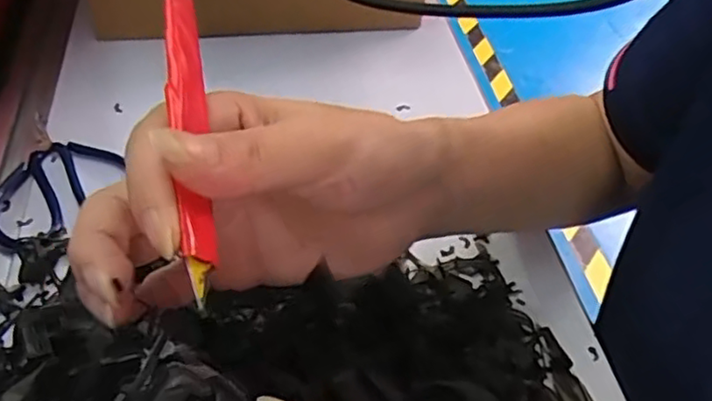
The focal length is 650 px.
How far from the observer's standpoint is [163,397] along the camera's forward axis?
0.432 ft

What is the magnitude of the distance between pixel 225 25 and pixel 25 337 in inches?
13.08

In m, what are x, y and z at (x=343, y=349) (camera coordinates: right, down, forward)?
(-0.005, 0.060, 0.260)

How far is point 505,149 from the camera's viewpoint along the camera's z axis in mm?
296

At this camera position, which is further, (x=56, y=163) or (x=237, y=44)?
(x=237, y=44)

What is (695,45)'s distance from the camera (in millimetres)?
278

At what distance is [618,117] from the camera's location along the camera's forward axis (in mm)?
342

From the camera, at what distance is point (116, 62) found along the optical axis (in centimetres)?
46.1

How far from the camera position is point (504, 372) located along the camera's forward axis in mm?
275

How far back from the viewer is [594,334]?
1.091 feet

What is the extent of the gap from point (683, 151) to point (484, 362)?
0.118 m

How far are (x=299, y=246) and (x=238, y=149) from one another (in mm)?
67

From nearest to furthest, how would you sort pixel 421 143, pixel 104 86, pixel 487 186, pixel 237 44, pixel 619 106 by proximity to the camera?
pixel 421 143, pixel 487 186, pixel 619 106, pixel 104 86, pixel 237 44

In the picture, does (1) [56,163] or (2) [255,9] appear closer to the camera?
(1) [56,163]

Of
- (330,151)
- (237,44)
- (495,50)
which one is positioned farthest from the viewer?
(495,50)

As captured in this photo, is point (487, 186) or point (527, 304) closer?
point (487, 186)

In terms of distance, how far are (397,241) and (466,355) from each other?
0.077 m

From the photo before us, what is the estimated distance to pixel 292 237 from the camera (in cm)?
22.6

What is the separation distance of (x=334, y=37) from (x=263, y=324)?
31.8 centimetres

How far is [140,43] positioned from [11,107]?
10.7 cm

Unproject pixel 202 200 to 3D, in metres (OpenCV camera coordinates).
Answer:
(-0.040, 0.000, 0.165)

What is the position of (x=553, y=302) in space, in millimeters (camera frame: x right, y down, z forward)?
(100, 52, 344)

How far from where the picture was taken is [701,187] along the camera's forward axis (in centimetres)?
26.1
